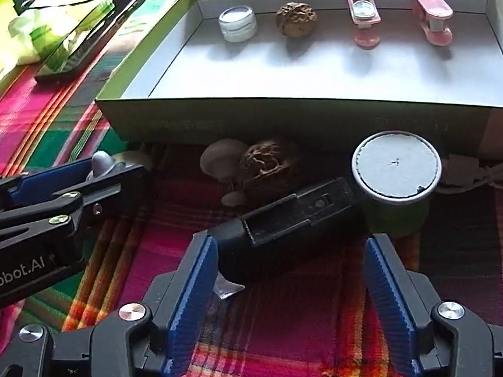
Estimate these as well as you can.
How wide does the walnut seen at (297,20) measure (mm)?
27 millimetres

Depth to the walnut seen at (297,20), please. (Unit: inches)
8.9 inches

